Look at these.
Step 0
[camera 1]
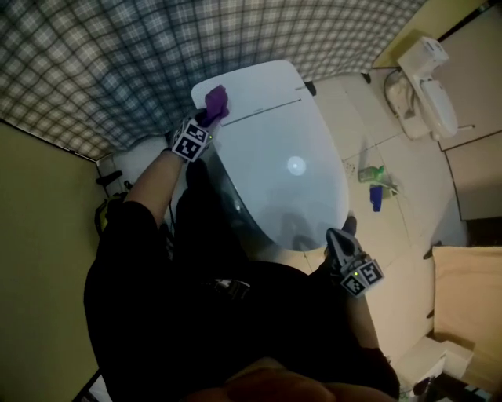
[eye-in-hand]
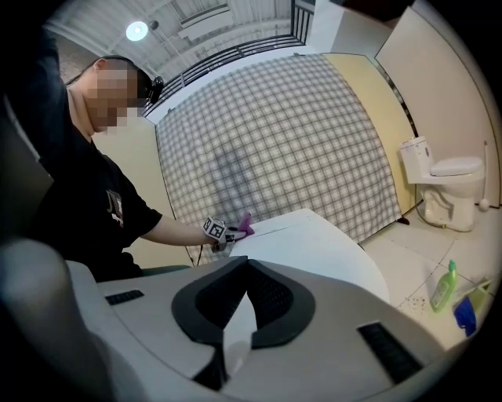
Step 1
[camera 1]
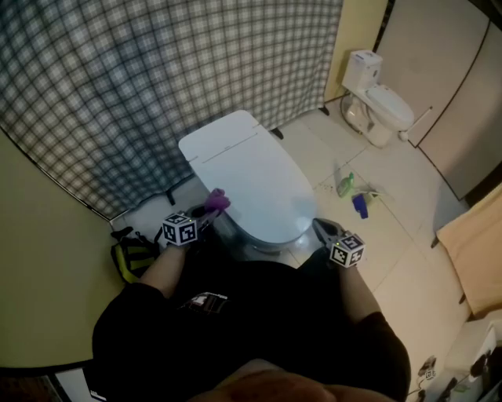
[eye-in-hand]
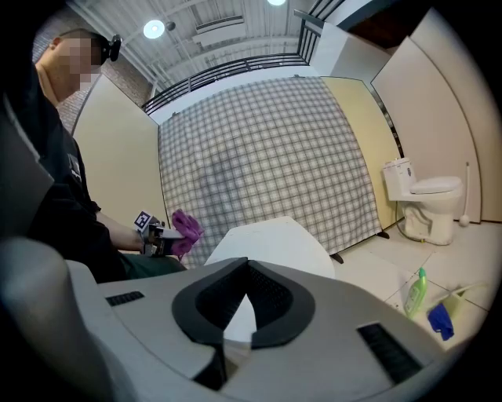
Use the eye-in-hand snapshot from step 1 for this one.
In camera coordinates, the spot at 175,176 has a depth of 1016 millimeters.
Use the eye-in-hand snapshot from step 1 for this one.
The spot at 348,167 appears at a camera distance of 817 millimeters.
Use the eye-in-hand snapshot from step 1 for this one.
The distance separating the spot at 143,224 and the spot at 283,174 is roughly 869 millimeters.
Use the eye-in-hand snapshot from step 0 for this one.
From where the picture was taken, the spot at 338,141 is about 691 millimeters away.
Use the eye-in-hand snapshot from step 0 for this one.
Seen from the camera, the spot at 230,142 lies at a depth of 829 millimeters.
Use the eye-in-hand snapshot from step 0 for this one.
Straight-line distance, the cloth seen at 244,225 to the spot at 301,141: 677 millimeters.
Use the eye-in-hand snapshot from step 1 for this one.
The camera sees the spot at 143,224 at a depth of 301 millimeters.
